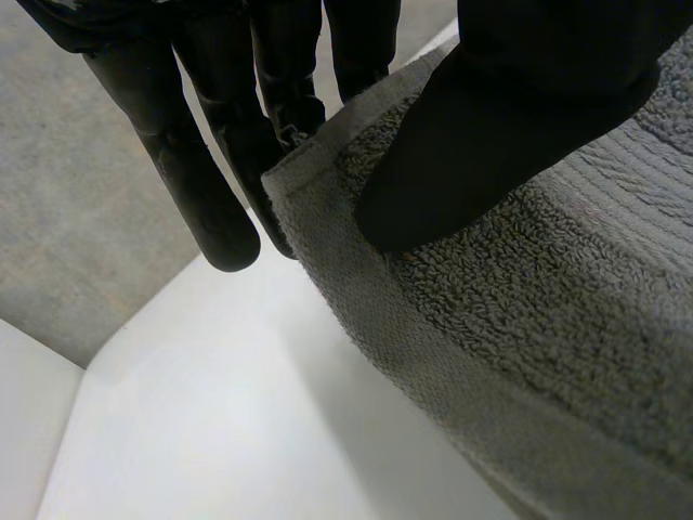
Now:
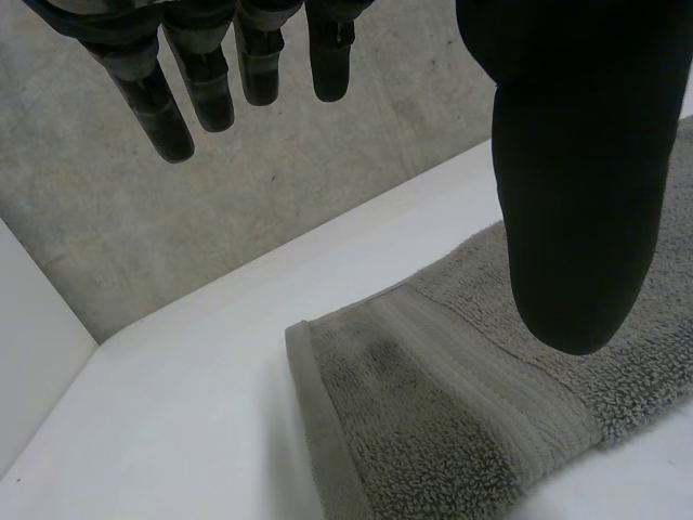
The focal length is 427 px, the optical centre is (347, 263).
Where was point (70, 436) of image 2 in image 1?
[85, 501]
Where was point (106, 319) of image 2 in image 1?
[82, 337]
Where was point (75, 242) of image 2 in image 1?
[8, 258]
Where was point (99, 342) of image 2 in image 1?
[83, 366]
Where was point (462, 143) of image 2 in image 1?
[439, 19]
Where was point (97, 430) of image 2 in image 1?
[118, 488]
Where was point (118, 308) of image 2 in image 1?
[92, 321]
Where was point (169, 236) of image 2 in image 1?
[124, 220]
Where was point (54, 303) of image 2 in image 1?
[10, 339]
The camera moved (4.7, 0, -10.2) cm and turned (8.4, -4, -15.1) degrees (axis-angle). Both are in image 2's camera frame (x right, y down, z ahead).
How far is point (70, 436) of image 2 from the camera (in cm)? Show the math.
In image 1: (85, 501)
Lens distortion: small
Without the rotation = (85, 501) rotated by (-8.4, 4, 15.1) degrees = (42, 497)
Parallax in y = 497 - 436 = 61 px
Pixels from centre = 497 - 263 = 234 px
Depth = (focal length * move down - pixels from centre * move ahead) / parallax = (427 * 0 - 234 * (-10.2)) / 61 = (0 - (-2386.8)) / 61 = 2386.8 / 61 = 39.1 cm
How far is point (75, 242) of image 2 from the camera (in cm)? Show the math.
In image 1: (8, 258)
Lens distortion: small
Without the rotation = (8, 258) rotated by (-8.4, 4, 15.1) degrees = (60, 239)
Parallax in x = 60 - 75 = -15 px
Pixels from centre = 60 - 347 = -287 px
Depth = (focal length * move right - pixels from centre * move ahead) / parallax = (427 * 4.7 - (-287) * (-10.2)) / (-15) = (2006.9 - 2927.4) / (-15) = -920.5 / (-15) = 61.4 cm
